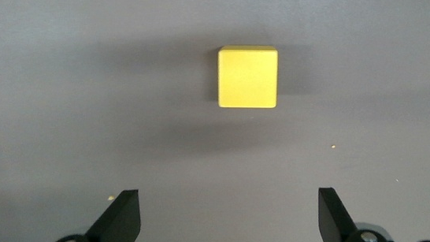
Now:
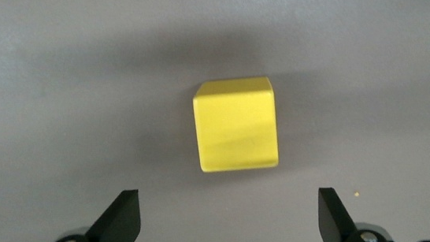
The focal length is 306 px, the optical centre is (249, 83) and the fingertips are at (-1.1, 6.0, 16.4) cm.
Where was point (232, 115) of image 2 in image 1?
[246, 66]
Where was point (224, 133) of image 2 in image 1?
[239, 78]
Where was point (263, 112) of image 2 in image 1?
[269, 66]
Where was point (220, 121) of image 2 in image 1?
[237, 68]
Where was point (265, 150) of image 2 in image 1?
[267, 94]
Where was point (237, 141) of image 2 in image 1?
[247, 85]
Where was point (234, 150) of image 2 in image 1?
[244, 92]
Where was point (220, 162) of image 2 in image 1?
[233, 101]
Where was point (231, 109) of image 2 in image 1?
[246, 61]
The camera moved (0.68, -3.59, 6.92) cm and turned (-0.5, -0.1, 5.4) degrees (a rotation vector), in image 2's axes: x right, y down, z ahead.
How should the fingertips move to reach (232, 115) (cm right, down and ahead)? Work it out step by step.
Same point in image 1: (246, 66)
Lens distortion: small
Corrected for the turn = (246, 66) rotated by (0.5, 0.1, -5.4) degrees = (245, 64)
Shift in y = 64 − 115 = -51 px
Pixels from centre = 64 − 83 = -19 px
Depth = (focal length × move down − pixels from centre × move ahead) / shift = (306 × (-3.59) − (-19) × 6.92) / (-51) = (-1098.54 − (-131.48)) / (-51) = -967.06 / (-51) = 19.0 cm
Right of the camera = (x − centre x) × depth / focal length = (232 − 249) × 19.0 / 306 = -1.1 cm
Down from the camera = (y − centre y) × depth / focal length = (115 − 83) × 19.0 / 306 = 2.0 cm
Offset = (right, down, depth) − fingertips = (-1.1, 2.0, 19.0) − (-1.1, 6.0, 16.4) = (0.0, -4.0, 2.6) cm
Is that point where the fingertips would close? no
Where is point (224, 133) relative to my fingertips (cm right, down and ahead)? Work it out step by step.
Same point in image 1: (239, 78)
Lens distortion: small
Corrected for the turn = (239, 78) rotated by (0.5, 0.1, -5.4) degrees = (239, 76)
Shift in y = 76 − 133 = -57 px
Pixels from centre = 76 − 83 = -7 px
Depth = (focal length × move down − pixels from centre × move ahead) / shift = (306 × (-3.59) − (-7) × 6.92) / (-57) = (-1098.54 − (-48.44)) / (-57) = -1050.1 / (-57) = 18.4 cm
Right of the camera = (x − centre x) × depth / focal length = (224 − 249) × 18.4 / 306 = -1.5 cm
Down from the camera = (y − centre y) × depth / focal length = (133 − 83) × 18.4 / 306 = 3.0 cm
Offset = (right, down, depth) − fingertips = (-1.5, 3.0, 18.4) − (-1.1, 6.0, 16.4) = (-0.4, -3.0, 2.0) cm
Is that point where the fingertips would close? no
